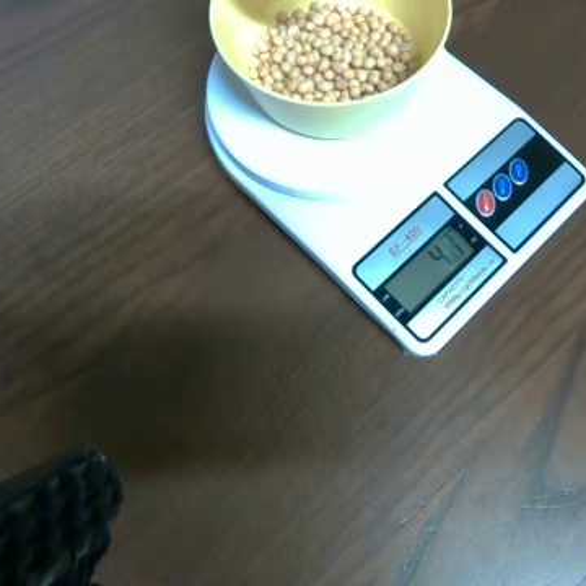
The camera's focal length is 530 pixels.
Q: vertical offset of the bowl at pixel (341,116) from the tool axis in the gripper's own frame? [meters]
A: In the end effector's frame, the vertical correction needed to align with the bowl at pixel (341,116) is 0.037 meters up.
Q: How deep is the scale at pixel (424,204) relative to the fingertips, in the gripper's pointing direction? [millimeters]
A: The scale at pixel (424,204) lies ahead of the gripper tips, along the gripper axis, by 212 millimeters.
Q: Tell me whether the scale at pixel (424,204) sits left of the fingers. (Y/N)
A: N.
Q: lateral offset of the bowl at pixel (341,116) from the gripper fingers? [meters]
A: The left/right gap between the gripper fingers and the bowl at pixel (341,116) measures 0.013 meters to the left.
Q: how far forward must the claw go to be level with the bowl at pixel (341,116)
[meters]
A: Along where the gripper points, the separation between its tips and the bowl at pixel (341,116) is 0.194 meters.
